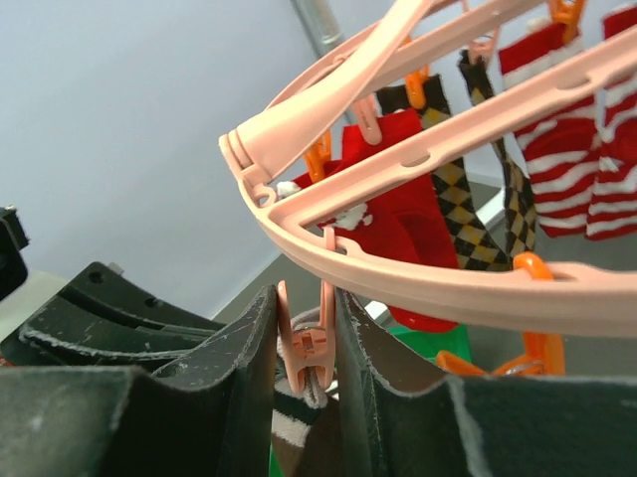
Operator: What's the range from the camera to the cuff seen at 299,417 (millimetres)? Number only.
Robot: 184
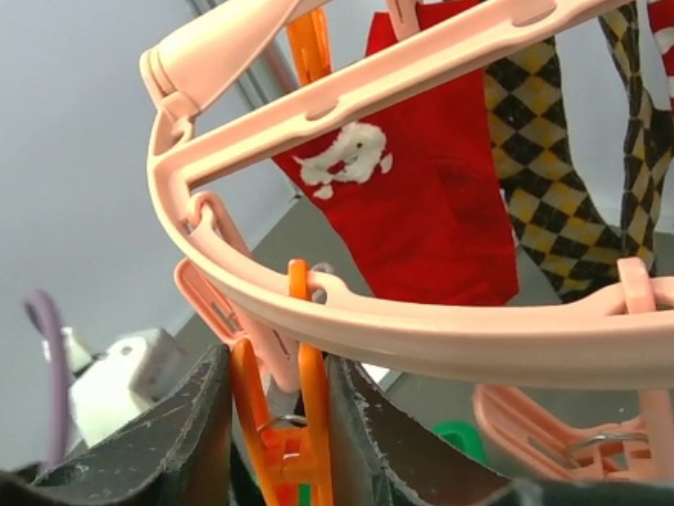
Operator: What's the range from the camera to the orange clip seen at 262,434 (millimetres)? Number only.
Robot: 144
